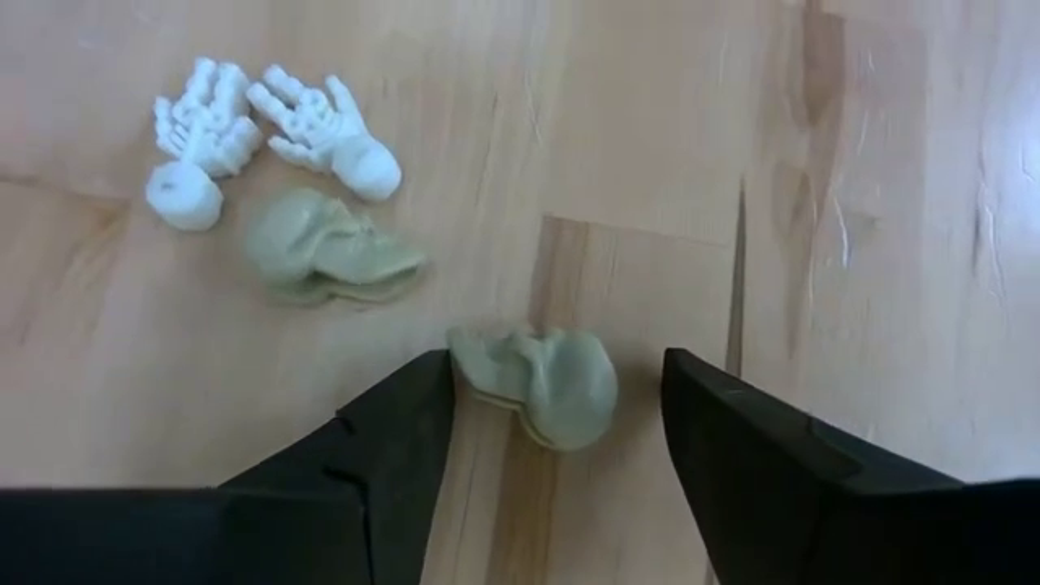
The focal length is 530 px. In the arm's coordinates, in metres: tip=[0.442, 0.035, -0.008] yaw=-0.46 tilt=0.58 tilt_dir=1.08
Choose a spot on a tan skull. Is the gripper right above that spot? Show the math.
Tan skull: pixel (540, 382)
Where the gripper would land: (566, 378)
Gap right in the image ≈ -0.007 m
Gap up in the image ≈ -0.001 m
Image right, in the arm's axes = (cos(yaw), sin(yaw)) = (cos(-0.46), sin(-0.46)) = (0.896, -0.444)
Image up, in the arm's axes = (-sin(yaw), cos(yaw)) = (0.444, 0.896)
Move = gap right · image right + gap up · image up = -0.007 · (0.896, -0.444) + (-0.001) · (0.444, 0.896) = (-0.007, 0.002) m
Target = tip + move = (0.442, 0.035) + (-0.007, 0.002) = (0.435, 0.037) m
Length of the move = √((-0.007)² + 0.002²) = 0.007 m
Lined up (within 0.02 m)? 0.007 < 0.02, so yes
